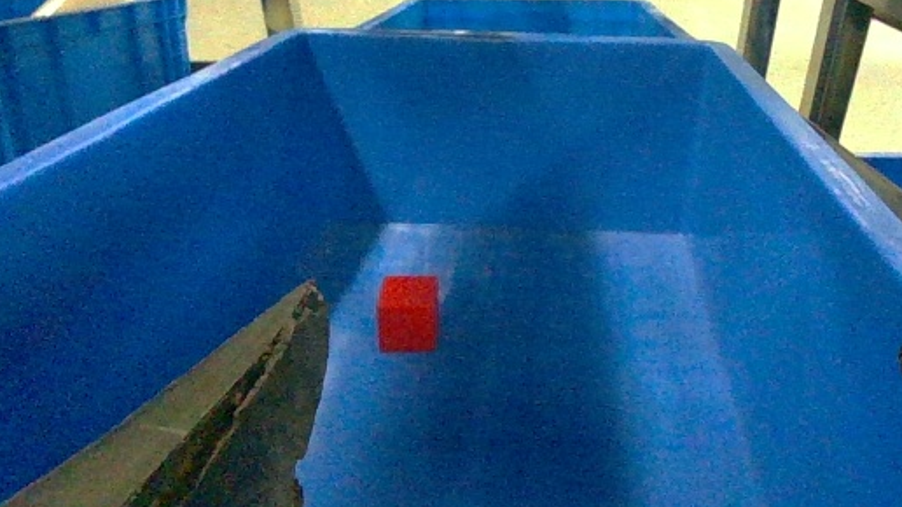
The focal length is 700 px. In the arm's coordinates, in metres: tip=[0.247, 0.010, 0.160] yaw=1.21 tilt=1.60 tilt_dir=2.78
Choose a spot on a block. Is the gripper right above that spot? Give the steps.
Block: pixel (408, 315)
Spot straight below the gripper: below the picture
Offset right in the picture: about -0.100 m
Offset up in the picture: about 0.255 m
Picture right, in the arm's axes = (cos(yaw), sin(yaw)) = (cos(1.21), sin(1.21)) = (0.353, 0.936)
Picture up, in the arm's axes = (-sin(yaw), cos(yaw)) = (-0.936, 0.353)
Move = offset right * picture right + offset up * picture up = -0.100 * (0.353, 0.936) + 0.255 * (-0.936, 0.353) = (-0.274, -0.004) m
Target = tip + move = (0.247, 0.010) + (-0.274, -0.004) = (-0.027, 0.006) m
Length of the move = sqrt((-0.274)^2 + (-0.004)^2) = 0.274 m
Lined up (within 0.02 m)? 0.274 >= 0.02, so no
